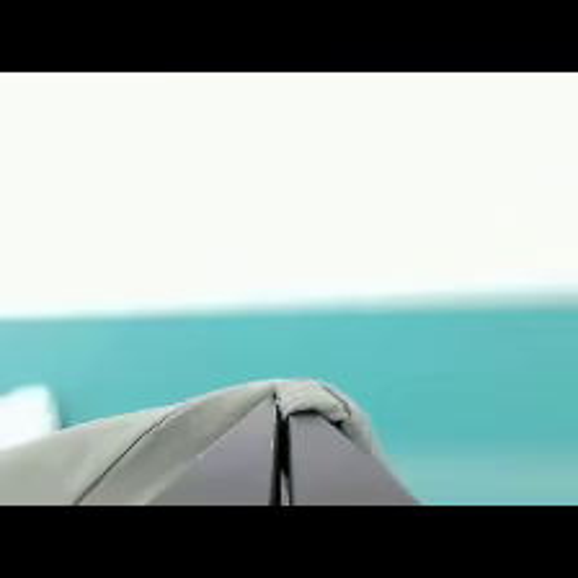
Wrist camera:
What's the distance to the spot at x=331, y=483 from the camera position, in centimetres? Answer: 11.4 cm or so.
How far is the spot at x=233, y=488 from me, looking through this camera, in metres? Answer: Looks like 0.110 m.
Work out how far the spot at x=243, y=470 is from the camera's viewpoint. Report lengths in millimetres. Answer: 117 mm, roughly.
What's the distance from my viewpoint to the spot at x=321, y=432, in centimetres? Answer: I'd say 13.9 cm.
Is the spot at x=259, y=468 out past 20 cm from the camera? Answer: No.
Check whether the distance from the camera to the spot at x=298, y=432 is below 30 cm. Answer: Yes.
